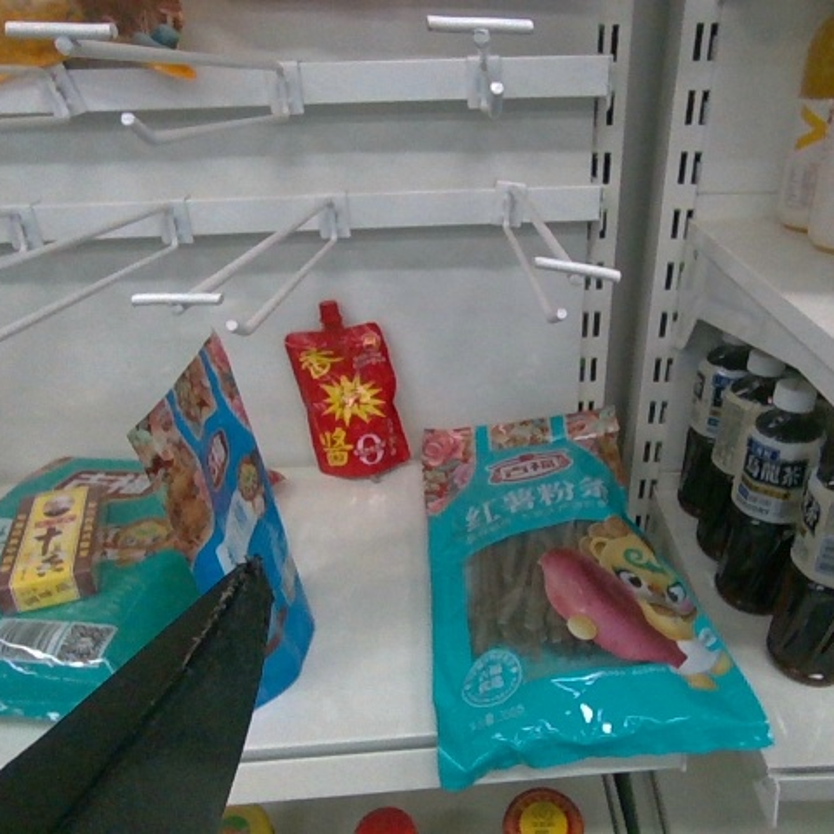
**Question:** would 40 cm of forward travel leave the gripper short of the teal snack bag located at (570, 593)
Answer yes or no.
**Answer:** no

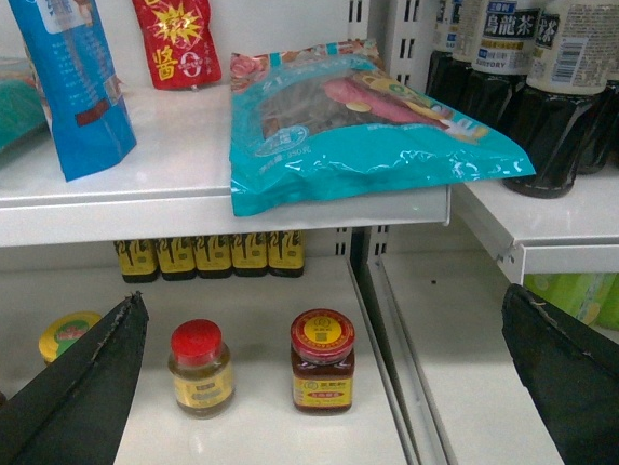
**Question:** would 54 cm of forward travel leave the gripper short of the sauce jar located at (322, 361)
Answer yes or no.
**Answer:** no

